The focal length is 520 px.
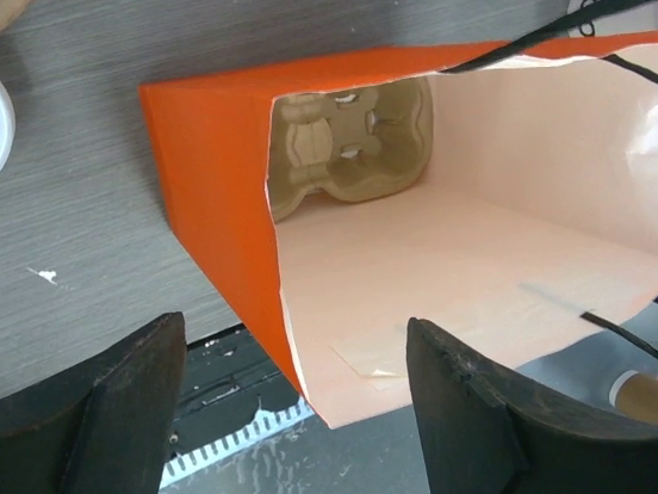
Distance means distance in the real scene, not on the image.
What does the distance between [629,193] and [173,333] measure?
25.4 cm

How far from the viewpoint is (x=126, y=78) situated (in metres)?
0.354

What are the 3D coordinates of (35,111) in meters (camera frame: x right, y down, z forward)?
(-0.196, -0.090, 0.335)

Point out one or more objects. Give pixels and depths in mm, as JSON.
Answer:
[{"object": "brown cup carrier", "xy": [349, 150], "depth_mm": 435}, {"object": "bag", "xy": [216, 174], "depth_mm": 218}]

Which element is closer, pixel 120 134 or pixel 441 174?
pixel 120 134

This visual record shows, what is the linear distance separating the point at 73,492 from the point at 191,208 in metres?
0.226

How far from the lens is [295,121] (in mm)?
408

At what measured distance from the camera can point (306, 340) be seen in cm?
22.7

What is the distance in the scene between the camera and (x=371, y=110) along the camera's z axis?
43.8 cm

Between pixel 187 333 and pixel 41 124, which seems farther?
pixel 187 333

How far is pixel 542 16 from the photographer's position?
0.504 m

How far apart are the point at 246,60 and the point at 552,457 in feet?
1.236

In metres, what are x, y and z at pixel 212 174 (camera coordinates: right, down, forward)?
(-0.051, -0.031, 0.224)

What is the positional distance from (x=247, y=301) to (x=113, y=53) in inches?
9.11

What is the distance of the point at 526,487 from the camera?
70 mm

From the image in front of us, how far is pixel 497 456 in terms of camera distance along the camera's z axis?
0.079 metres

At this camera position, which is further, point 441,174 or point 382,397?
point 441,174

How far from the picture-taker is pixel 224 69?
1.256ft
